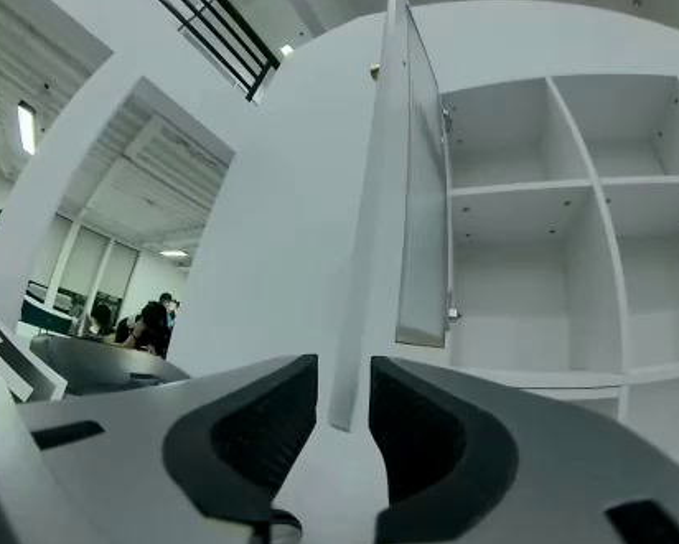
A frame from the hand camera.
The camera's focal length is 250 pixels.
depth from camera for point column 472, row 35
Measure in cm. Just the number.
79

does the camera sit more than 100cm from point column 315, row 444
no

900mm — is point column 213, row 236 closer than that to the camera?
no

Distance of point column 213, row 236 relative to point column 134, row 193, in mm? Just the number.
2674

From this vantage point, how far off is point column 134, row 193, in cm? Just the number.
271

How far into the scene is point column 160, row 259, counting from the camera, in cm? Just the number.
553

